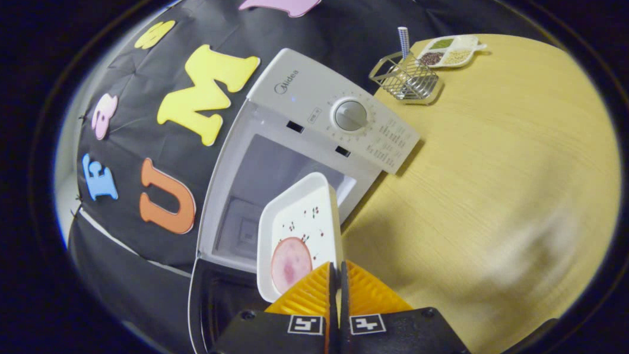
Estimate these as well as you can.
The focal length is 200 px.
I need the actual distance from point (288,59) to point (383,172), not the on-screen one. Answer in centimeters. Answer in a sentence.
The vector from point (288,59) to point (383,172) has a length of 25.0 cm.
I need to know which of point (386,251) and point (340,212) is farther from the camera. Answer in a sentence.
Of the pair point (386,251) and point (340,212), the one farther out is point (340,212).
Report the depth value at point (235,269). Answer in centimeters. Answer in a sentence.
The distance between the lens and point (235,269) is 29.2 cm.
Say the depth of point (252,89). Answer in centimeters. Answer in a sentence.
Point (252,89) sits 18.3 cm from the camera.
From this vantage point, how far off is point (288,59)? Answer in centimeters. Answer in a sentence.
The depth of point (288,59) is 16.9 cm.
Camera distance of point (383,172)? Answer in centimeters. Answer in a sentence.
Point (383,172) lies at roughly 31.4 cm from the camera.
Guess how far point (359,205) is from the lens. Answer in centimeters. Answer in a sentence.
From the viewpoint of this photo, point (359,205) is 32.9 cm away.
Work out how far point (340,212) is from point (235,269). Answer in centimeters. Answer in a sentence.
The distance of point (340,212) from point (235,269) is about 23.3 cm.
